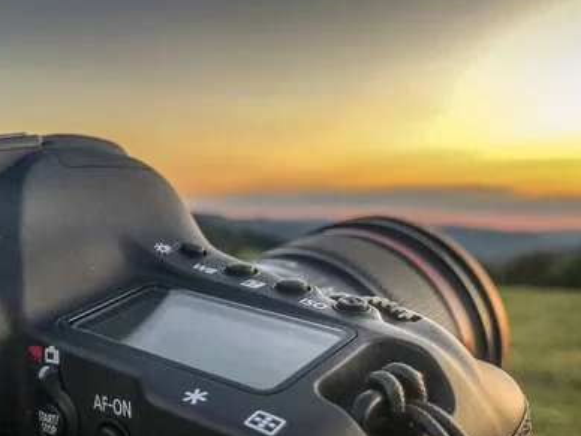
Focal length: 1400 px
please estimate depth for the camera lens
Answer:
Approx. 49 cm
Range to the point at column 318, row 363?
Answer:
Approx. 37 cm
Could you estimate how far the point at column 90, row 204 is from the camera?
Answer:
Approx. 41 cm
